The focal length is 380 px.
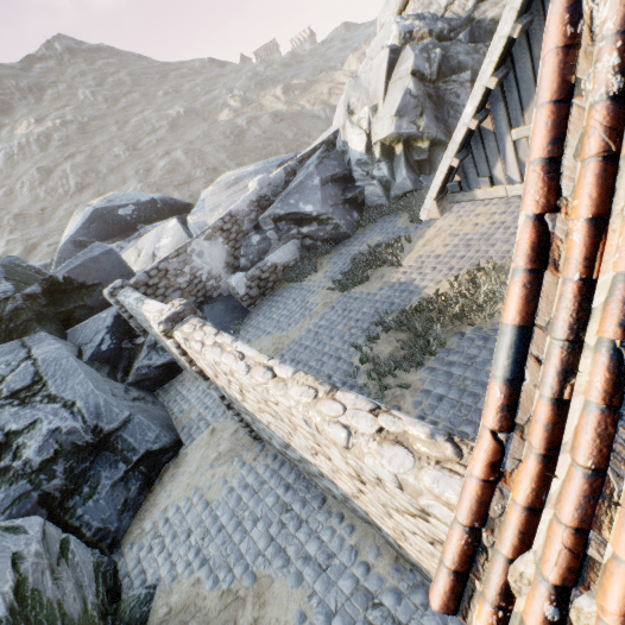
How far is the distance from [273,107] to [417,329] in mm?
60862

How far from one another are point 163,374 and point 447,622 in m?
9.98

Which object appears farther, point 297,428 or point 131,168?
point 131,168

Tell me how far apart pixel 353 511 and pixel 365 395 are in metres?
2.39

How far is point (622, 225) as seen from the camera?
4.46ft

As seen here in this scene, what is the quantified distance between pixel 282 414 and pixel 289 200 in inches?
438

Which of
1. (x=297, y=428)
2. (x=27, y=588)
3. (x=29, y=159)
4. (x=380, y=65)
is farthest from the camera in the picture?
(x=29, y=159)

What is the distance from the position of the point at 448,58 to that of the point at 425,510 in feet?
51.2

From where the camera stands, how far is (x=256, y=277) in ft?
43.7

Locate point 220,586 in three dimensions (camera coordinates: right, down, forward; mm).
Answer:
(-1396, 4137, 5548)

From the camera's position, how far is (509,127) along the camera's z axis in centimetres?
395

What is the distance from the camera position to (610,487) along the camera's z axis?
4.31 feet

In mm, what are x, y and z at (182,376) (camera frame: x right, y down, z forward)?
(-4114, 2013, 11772)

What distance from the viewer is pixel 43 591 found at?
460cm

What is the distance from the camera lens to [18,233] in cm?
4416

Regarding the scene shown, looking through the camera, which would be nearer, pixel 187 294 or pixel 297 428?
pixel 297 428

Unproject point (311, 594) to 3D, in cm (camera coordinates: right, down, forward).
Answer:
(-1, 371, 487)

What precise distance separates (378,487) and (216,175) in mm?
45890

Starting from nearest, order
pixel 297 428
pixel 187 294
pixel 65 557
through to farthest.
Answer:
pixel 297 428 → pixel 65 557 → pixel 187 294

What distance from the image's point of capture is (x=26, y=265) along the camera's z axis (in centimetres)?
1521

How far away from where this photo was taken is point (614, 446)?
4.30ft

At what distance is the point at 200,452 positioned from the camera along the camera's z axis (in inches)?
328

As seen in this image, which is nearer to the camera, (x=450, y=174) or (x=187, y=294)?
(x=450, y=174)
